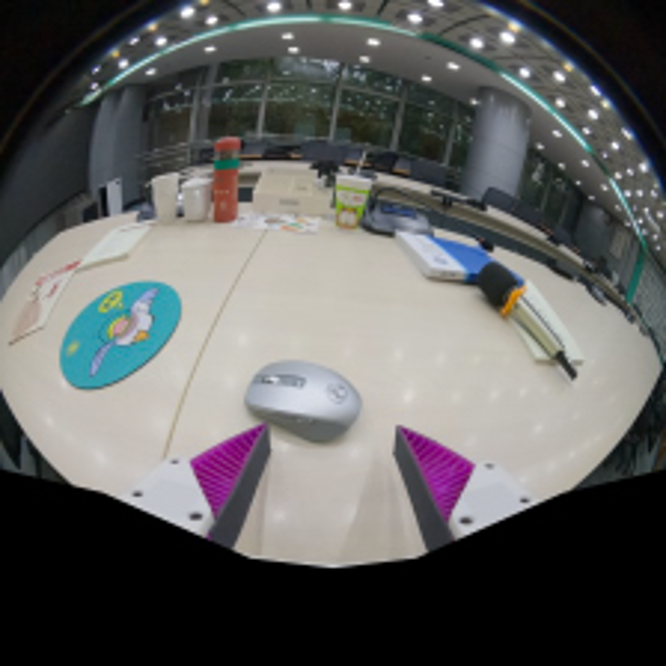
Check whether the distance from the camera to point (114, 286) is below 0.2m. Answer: nope
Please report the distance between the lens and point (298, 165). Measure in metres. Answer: about 1.749m
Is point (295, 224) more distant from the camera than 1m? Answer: nope
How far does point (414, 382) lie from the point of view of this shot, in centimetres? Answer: about 26.9cm
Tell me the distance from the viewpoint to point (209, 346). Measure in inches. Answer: about 10.5in
